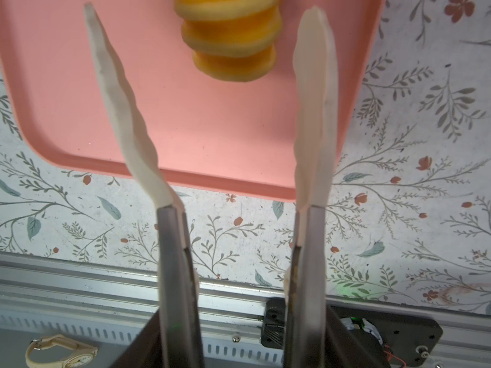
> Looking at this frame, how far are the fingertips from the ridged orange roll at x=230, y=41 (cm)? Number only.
12.2
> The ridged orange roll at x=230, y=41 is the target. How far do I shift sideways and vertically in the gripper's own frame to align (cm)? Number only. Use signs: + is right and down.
-0.7, -10.0
